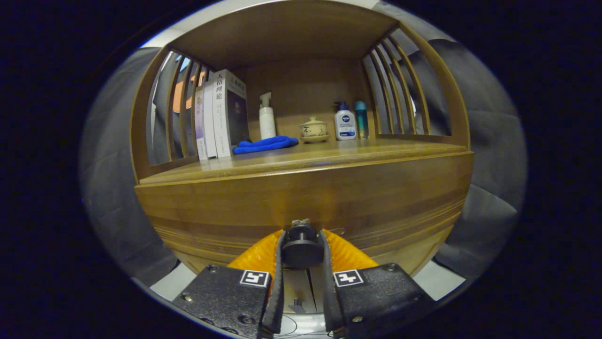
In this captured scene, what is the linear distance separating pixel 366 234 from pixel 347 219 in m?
0.035

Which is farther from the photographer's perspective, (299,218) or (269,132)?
(269,132)

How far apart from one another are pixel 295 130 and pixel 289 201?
1.500ft

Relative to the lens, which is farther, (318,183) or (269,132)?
(269,132)

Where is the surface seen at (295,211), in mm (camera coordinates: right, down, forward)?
(-9, 42, 135)

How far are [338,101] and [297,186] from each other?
0.523 m

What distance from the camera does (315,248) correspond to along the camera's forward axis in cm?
10.0

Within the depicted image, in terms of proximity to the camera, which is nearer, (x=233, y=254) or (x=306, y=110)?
(x=233, y=254)

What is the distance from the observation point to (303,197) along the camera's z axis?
132mm

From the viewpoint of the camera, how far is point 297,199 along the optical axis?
13.2 centimetres

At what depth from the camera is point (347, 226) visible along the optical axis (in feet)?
0.459

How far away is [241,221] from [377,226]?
0.144 meters

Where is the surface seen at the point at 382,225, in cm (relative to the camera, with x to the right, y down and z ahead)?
(8.4, 6.8, 14.1)

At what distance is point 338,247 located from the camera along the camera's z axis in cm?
10.3

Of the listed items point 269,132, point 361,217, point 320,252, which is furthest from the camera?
point 269,132

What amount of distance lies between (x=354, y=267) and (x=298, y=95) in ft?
1.946

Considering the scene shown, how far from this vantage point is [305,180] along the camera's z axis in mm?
129

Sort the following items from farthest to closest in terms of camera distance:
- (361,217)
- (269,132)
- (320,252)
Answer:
(269,132) → (361,217) → (320,252)

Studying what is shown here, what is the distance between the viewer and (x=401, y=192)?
5.18 inches

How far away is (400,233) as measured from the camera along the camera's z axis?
5.69 inches

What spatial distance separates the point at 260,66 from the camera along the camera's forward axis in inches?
16.90

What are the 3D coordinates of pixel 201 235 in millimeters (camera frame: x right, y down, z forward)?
(-134, 94, 142)

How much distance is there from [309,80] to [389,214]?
0.586 metres
